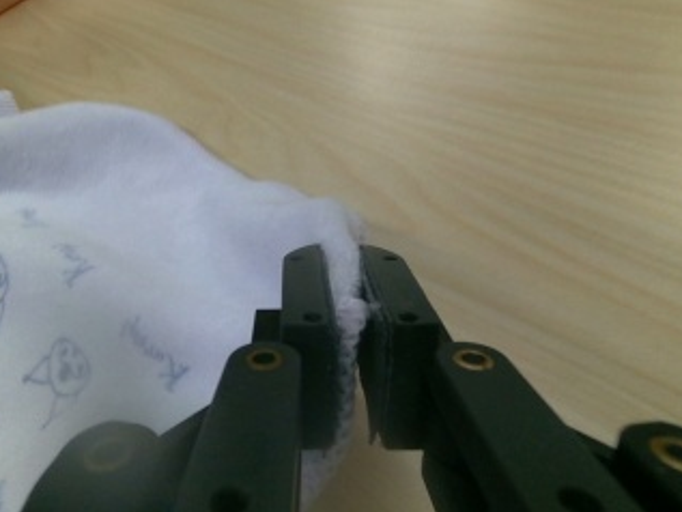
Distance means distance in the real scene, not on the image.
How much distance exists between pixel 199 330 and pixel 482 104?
158 millimetres

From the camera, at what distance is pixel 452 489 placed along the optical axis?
0.230 ft

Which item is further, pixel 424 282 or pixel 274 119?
pixel 274 119

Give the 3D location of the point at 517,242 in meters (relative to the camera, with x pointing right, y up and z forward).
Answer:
(0.062, 0.005, 0.173)

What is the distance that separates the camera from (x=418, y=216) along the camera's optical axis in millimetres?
184

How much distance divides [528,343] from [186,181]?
14.8 cm

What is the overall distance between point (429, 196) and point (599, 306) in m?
0.070

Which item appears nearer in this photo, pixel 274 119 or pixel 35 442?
pixel 35 442

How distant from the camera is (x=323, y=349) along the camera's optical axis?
8.1 cm

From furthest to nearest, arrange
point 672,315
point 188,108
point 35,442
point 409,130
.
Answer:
point 188,108 → point 409,130 → point 672,315 → point 35,442

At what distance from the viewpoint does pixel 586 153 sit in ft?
0.632

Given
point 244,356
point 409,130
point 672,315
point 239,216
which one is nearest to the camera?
point 244,356

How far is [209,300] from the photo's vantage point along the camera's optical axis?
0.165 metres

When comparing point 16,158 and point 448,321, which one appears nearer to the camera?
point 448,321

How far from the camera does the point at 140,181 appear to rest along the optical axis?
0.202m

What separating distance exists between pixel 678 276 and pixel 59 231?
0.745ft

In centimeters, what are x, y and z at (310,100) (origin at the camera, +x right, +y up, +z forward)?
(-1.6, 7.9, 23.5)

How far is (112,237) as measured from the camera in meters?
0.187

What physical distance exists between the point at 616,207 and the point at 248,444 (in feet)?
0.552

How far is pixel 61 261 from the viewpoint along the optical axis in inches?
6.71

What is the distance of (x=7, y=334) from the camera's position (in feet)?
0.516

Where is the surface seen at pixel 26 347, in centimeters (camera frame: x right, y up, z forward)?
(-11.0, -3.2, 15.4)
